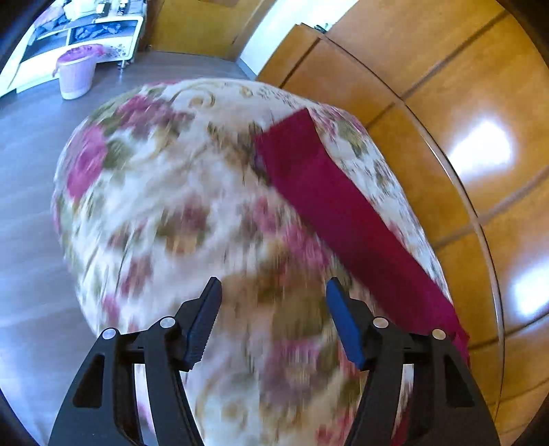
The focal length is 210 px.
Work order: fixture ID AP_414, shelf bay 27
**Question:** What distance separates the spot seen at (171, 205) from the camera? Report lengths in centimeters. Return JSON.
**Answer:** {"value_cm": 12.6}

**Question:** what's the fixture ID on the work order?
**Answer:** The fixture ID is AP_414.

**Question:** distance from camera to the outstretched sleeve seen at (343, 213)? Report lengths in centimeters. Return JSON.
**Answer:** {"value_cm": 21.4}

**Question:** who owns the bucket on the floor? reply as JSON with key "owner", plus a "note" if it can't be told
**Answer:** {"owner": null, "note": "can't tell ownership from the photo"}

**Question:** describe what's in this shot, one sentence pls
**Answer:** A black two-finger gripper is over a floral-patterned cloth with a long dark red piece of fabric lying across it, with shiny brown panels on the right and a bucket on the grey floor at the upper left.

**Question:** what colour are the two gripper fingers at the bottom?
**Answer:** Black

